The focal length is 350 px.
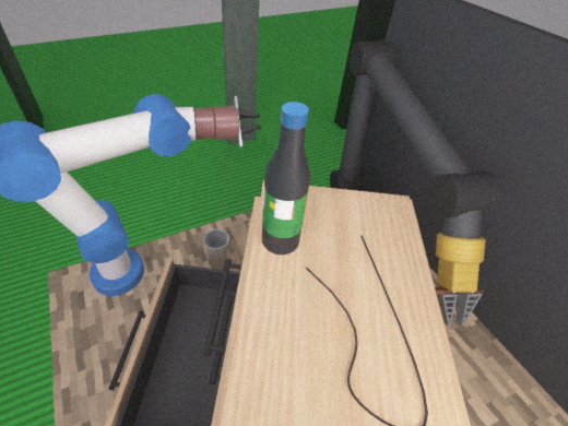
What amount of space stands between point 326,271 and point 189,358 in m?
0.419

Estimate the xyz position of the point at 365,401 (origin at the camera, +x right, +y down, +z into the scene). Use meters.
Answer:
(0.090, 0.211, 0.410)

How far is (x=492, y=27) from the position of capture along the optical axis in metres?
0.667

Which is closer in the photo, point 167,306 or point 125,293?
point 167,306

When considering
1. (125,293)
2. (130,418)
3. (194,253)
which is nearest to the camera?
(130,418)

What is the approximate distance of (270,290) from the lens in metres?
0.496

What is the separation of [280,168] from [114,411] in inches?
20.08

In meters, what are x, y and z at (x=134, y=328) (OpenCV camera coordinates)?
(-0.317, 0.245, 0.736)

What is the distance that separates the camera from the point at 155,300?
0.737 m

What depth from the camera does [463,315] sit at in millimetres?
635

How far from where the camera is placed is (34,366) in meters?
1.528

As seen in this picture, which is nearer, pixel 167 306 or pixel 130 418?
pixel 130 418

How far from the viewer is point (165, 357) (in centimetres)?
75.3

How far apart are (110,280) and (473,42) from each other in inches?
37.45

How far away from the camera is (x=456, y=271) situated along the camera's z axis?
23.90 inches

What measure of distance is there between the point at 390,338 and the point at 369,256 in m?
0.126

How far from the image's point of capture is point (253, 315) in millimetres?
468
